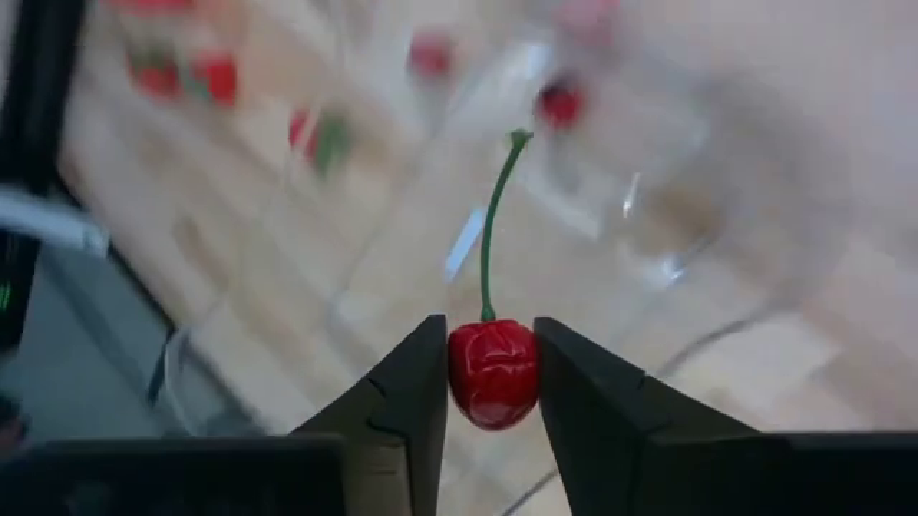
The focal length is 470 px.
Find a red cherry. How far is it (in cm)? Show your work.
Position in the image: (492, 346)
Edge pixels: (492, 321), (492, 429)
Size in the image = 429 - 321 = 108 px
True size ≈ 2.2 cm
Depth = focal length * true size / size in the image = 470 * 2.2 / 108 = 9.6 cm
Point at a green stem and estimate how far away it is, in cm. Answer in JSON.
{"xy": [521, 136], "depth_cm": 23.9}
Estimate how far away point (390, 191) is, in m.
0.282
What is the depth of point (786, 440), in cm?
3.7
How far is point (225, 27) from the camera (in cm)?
32.7
